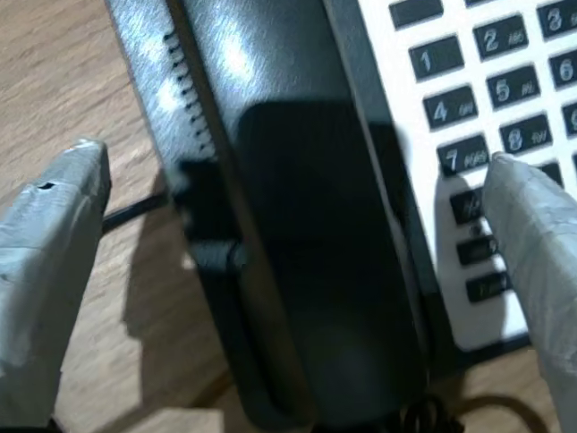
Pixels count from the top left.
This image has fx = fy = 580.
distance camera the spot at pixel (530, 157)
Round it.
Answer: About 7 inches.
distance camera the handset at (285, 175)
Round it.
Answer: About 5 inches.
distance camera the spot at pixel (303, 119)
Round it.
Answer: About 5 inches.
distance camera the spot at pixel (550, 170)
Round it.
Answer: About 7 inches.
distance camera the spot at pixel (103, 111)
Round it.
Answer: About 8 inches.
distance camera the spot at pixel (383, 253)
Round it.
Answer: About 6 inches.
